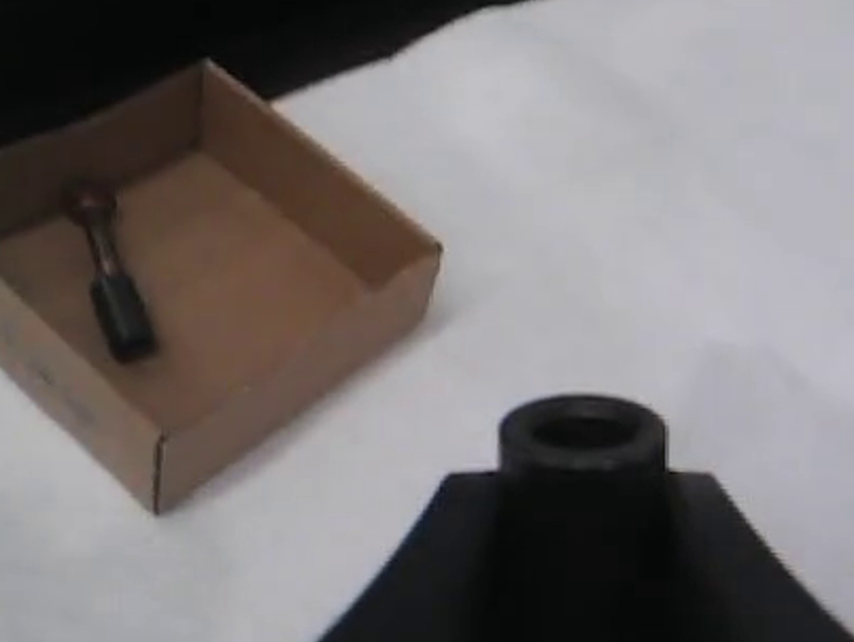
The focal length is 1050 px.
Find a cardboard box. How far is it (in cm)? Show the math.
Location: (277, 271)
Endpoints: (49, 135), (313, 399)
Size in pixels = √((313 - 49)² + (399 - 135)²) = 373 px
Actual size ≈ 15.5 cm
Distance from the camera = focal length × actual size / size in pixels = 1050 × 15.5 / 373 = 43.6 cm
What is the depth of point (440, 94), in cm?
60.1
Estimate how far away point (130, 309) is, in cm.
42.5
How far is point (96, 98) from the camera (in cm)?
53.1
